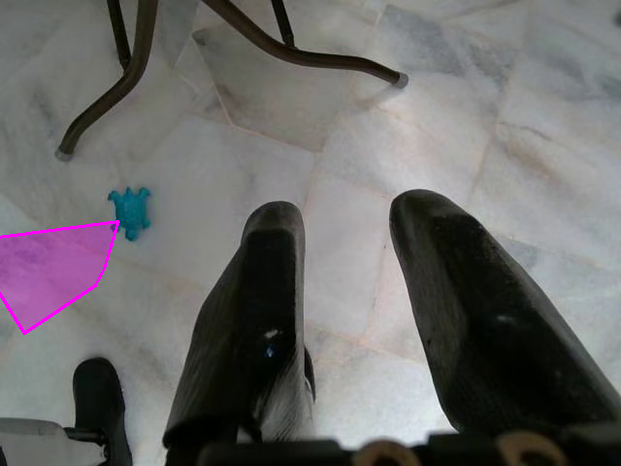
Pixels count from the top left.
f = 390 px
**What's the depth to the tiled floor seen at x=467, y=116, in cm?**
71.8cm, roughly.

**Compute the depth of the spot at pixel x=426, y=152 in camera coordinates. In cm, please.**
That's 70.3cm.

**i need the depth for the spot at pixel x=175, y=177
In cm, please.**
69.3cm, roughly.

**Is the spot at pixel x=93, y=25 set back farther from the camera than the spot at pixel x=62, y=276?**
Yes.

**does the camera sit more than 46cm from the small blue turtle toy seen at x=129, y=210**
Yes.

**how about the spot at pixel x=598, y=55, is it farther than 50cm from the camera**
Yes.

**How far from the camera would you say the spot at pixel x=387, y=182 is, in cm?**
Close to 69.1cm.

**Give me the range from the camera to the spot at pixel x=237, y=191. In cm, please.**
Maybe 68.8cm.

